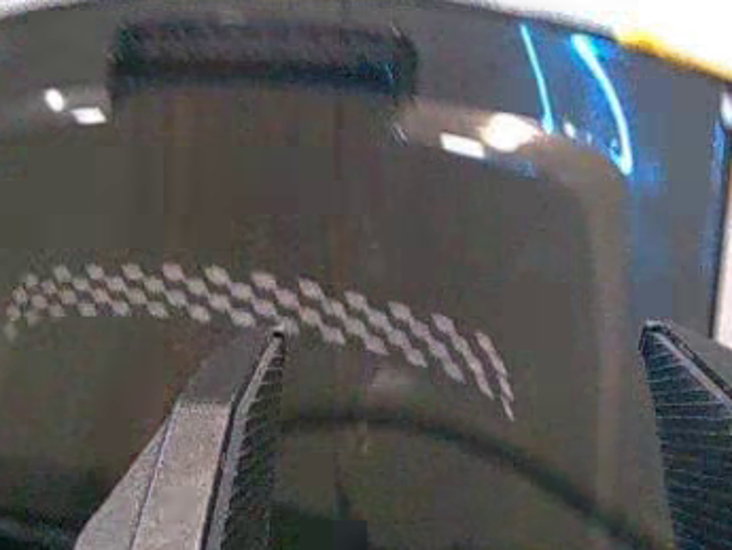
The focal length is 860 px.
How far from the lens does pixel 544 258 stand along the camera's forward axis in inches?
14.49

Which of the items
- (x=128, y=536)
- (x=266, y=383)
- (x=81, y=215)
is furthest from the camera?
(x=81, y=215)

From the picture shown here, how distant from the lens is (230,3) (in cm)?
41.1

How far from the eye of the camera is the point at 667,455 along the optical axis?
0.105 m

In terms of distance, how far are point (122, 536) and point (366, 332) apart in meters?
0.322

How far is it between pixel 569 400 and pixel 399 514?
0.315 ft

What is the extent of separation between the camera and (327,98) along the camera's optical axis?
1.298 feet

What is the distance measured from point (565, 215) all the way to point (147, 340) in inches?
8.56

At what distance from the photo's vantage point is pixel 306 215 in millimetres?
403

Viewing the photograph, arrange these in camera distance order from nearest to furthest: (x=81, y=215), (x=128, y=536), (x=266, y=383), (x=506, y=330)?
(x=128, y=536)
(x=266, y=383)
(x=506, y=330)
(x=81, y=215)

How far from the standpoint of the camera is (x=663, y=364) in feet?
0.351

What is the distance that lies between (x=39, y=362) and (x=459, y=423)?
22.6 centimetres

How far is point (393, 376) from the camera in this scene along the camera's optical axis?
0.395 metres

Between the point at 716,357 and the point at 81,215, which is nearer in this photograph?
the point at 716,357

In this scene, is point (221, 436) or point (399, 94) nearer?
point (221, 436)

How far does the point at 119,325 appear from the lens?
1.447 ft

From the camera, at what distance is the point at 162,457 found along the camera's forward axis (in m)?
0.085

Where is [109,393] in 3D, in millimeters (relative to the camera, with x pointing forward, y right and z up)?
(445, -133, -61)

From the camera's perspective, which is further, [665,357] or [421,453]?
[421,453]

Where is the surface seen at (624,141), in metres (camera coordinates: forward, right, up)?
(0.357, 0.109, 0.057)

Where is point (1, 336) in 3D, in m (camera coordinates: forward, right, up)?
(0.459, -0.195, -0.033)

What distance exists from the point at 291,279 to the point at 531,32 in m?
0.157

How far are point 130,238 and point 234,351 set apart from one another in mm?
348
